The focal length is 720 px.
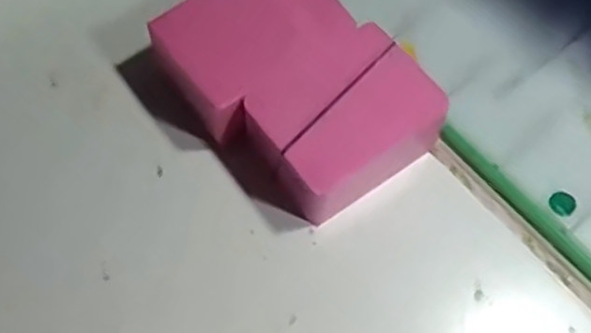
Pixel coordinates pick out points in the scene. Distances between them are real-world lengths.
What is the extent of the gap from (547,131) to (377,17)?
92 millimetres

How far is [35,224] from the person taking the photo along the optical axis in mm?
317

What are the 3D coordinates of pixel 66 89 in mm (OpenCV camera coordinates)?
(-104, -35, 327)

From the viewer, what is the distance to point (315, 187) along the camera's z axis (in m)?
0.272

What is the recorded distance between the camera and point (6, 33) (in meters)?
0.343

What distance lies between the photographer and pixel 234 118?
0.957ft

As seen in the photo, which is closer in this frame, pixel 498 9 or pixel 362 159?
pixel 362 159

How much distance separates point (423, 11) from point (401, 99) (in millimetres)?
69

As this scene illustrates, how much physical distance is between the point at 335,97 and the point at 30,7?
0.165 meters

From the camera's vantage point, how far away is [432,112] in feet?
0.956

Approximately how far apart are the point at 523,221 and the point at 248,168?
11.9 centimetres

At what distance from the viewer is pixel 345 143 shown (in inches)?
11.05

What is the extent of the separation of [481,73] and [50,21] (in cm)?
20.3

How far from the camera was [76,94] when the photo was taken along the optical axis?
1.066 ft

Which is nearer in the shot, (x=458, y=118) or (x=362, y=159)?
(x=362, y=159)

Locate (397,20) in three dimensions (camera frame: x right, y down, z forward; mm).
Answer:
(47, -67, 336)

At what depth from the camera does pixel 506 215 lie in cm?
30.6

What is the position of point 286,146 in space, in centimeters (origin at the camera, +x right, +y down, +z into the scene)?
(-0.4, -0.7, 27.9)

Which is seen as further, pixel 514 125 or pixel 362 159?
pixel 514 125

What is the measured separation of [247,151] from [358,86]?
53 mm

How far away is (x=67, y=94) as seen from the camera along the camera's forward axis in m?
0.326
